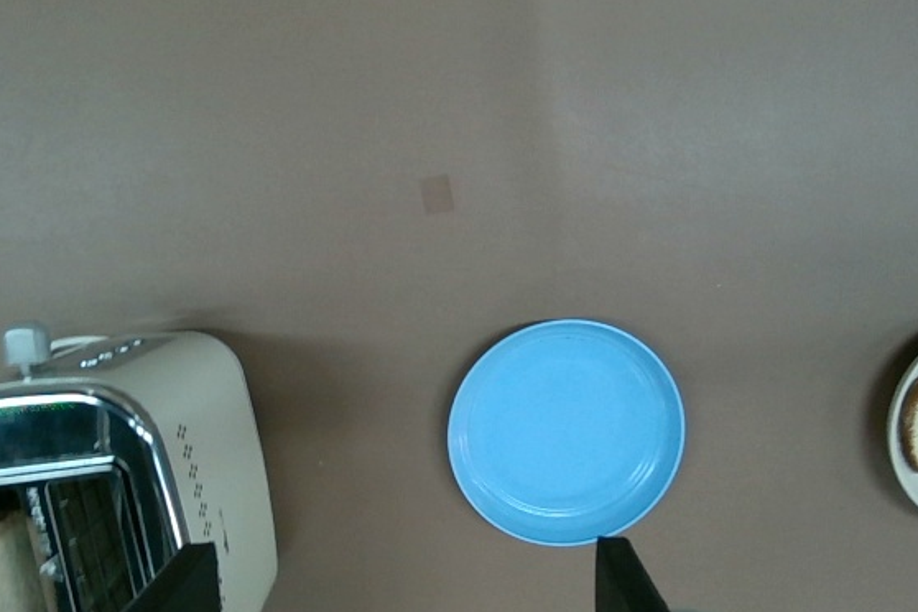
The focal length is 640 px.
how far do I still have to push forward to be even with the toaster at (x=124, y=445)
Approximately 7.5 inches

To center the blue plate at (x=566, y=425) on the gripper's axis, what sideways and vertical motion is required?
4.2 inches right and 2.6 inches down

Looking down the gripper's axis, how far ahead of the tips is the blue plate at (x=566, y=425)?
Approximately 14.8 inches

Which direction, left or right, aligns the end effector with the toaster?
Left

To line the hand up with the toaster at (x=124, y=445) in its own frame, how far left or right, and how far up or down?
6.9 inches left and 1.2 inches down

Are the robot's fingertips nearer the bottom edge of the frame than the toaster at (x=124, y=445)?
Yes

